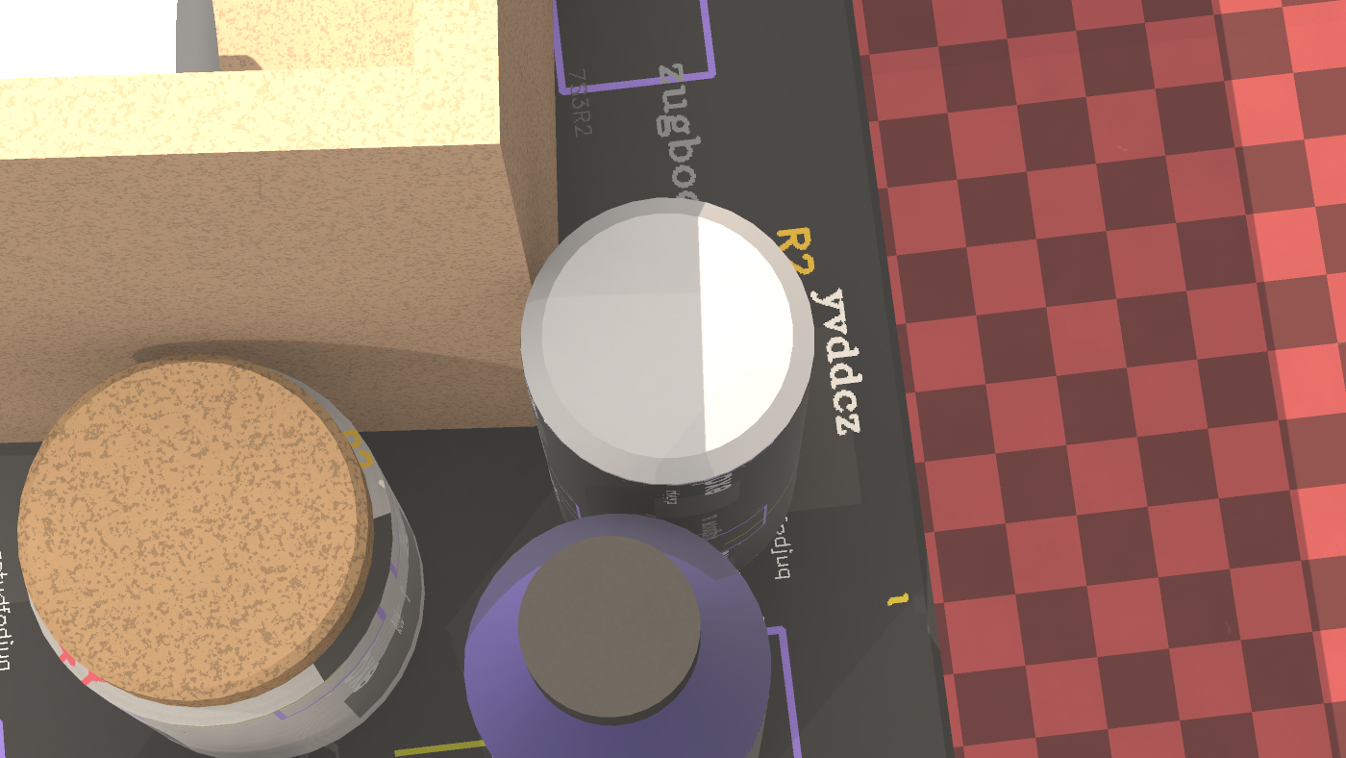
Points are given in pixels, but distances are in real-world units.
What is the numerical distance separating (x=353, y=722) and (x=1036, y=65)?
97.7cm

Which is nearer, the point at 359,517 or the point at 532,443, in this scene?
the point at 359,517

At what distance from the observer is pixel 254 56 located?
2.376 feet

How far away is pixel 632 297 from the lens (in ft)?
1.89

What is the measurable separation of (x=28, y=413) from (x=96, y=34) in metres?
0.08

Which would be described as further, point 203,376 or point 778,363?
point 203,376

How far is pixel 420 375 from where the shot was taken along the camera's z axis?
65.4cm

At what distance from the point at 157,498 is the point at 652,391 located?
101mm

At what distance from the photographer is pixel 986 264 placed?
157.8 centimetres

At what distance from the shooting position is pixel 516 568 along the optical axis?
574 mm

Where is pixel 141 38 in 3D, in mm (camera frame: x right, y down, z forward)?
(-108, -69, 657)

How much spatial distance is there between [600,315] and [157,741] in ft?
0.58

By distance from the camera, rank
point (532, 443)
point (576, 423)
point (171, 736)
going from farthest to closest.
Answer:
point (532, 443), point (171, 736), point (576, 423)

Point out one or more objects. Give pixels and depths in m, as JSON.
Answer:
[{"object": "jar", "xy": [221, 557], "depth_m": 0.603}, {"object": "bottle", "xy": [618, 647], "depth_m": 0.527}]

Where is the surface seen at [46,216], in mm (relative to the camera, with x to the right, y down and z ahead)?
(-103, -27, 527)

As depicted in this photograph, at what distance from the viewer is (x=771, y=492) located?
24.84 inches

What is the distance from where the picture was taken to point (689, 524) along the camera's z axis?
24.30 inches

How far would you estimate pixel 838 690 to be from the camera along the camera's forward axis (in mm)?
696
